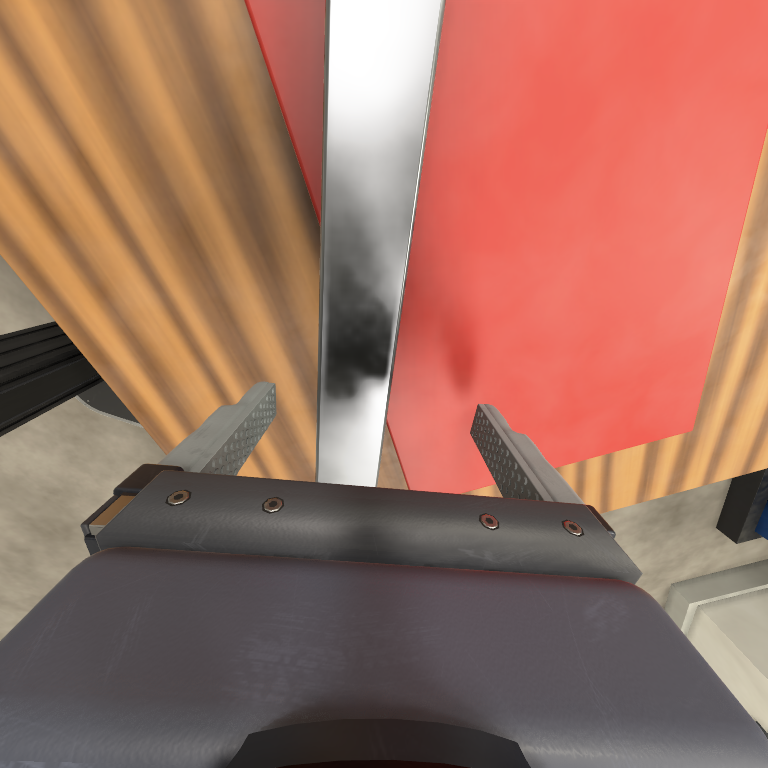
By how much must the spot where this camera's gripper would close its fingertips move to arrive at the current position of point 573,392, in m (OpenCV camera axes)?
(0.131, -0.008, 0.032)

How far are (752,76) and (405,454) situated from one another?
25.2 cm

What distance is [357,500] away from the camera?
0.230ft

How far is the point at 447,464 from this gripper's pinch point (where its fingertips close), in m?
0.085

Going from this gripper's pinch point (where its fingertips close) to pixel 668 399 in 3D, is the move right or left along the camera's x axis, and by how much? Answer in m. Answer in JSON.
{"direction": "right", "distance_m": 0.205}

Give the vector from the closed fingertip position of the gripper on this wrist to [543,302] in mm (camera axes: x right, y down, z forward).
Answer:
(96, -61, 3)

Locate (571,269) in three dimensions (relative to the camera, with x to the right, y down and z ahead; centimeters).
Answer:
(10.3, -6.3, 16.0)

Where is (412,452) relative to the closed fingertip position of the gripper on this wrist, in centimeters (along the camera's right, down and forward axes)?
(2.4, 3.5, 4.3)

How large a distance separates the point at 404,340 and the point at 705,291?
181mm

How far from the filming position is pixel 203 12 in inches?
7.39

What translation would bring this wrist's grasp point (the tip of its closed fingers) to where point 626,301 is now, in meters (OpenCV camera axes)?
(0.146, -0.062, 0.007)

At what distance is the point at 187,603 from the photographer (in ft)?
0.150

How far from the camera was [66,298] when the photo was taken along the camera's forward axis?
0.829 feet

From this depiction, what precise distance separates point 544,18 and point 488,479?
245mm

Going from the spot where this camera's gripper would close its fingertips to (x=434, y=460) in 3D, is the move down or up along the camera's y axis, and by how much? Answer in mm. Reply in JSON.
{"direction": "down", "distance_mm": 42}

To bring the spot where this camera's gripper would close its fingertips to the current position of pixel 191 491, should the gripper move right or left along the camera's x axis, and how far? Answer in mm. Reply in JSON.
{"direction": "left", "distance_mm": 40}

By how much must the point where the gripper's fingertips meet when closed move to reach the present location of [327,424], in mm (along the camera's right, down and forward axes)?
(-25, 7, -15)

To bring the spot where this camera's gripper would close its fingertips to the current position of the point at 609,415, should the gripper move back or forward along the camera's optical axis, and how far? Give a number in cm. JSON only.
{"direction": "forward", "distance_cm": 4.3}

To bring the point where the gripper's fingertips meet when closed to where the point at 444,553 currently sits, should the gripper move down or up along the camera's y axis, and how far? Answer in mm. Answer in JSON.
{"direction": "down", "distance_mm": 21}

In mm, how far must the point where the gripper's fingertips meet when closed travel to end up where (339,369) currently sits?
39
